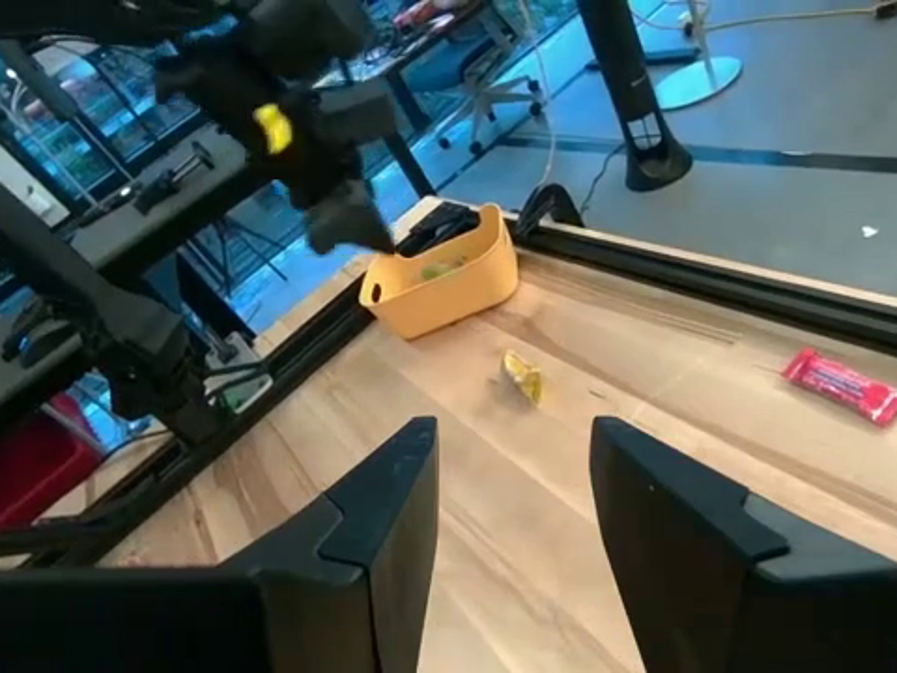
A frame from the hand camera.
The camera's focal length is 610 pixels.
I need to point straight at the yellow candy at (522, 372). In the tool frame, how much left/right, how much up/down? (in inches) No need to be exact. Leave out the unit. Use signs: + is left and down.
-1, 5
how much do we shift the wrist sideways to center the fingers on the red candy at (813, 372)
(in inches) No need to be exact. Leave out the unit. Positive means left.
-8
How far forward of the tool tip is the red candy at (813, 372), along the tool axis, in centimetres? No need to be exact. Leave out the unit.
23
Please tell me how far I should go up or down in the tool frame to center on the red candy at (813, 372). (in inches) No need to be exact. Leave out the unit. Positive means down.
4
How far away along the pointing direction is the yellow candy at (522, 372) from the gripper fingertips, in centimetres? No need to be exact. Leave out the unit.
34
